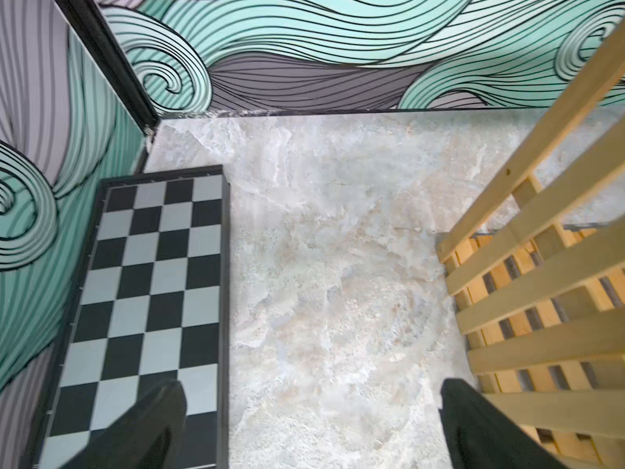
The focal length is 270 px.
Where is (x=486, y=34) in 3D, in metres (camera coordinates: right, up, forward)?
(0.253, 0.271, 0.396)

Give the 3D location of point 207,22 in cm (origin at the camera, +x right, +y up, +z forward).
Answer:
(-14.7, 27.8, 38.0)

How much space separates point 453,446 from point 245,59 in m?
0.485

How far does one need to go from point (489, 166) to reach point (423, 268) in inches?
7.70

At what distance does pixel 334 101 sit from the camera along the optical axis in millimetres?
475

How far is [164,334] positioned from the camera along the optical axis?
25.5 cm

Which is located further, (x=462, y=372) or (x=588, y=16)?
(x=588, y=16)

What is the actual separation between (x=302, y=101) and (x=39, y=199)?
1.256 ft

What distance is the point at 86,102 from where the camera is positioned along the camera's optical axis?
372 mm

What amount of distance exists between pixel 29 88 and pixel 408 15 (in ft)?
1.556

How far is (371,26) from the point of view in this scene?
1.280 feet

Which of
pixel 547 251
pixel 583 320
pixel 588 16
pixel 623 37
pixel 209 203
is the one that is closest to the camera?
pixel 623 37

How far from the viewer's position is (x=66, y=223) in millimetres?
338

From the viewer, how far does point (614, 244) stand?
13.8 centimetres

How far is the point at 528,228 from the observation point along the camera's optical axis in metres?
0.194

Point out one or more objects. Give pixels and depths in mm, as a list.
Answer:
- chessboard (157, 287): 278 mm
- rack (575, 287): 163 mm

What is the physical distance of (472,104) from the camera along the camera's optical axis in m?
0.479

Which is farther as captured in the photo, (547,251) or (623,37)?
(547,251)
